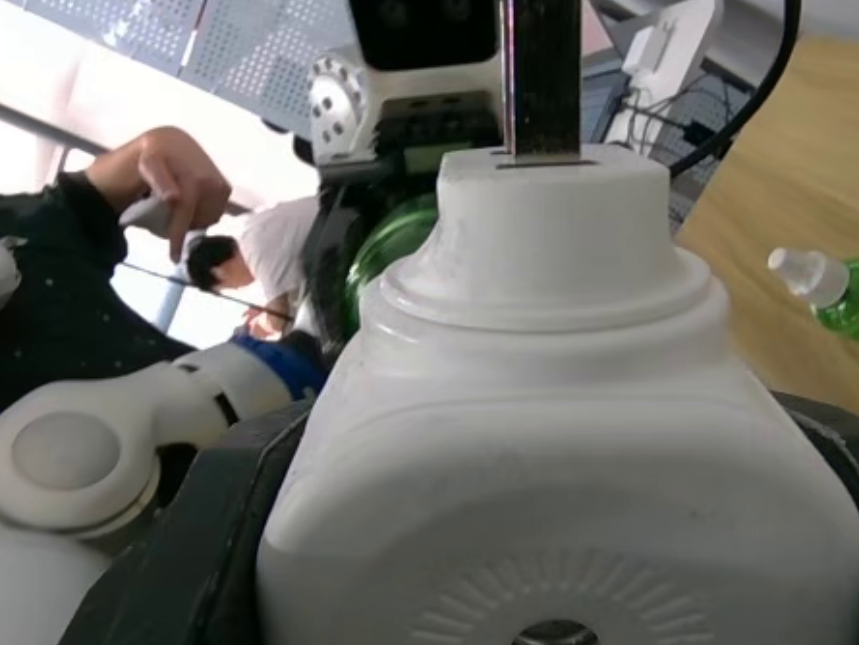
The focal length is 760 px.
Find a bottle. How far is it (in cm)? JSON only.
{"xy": [856, 296], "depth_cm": 44.2}
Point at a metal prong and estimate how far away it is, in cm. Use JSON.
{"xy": [541, 10], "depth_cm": 7.2}
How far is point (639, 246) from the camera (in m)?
0.068
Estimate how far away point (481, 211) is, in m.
0.067
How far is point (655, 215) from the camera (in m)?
0.069
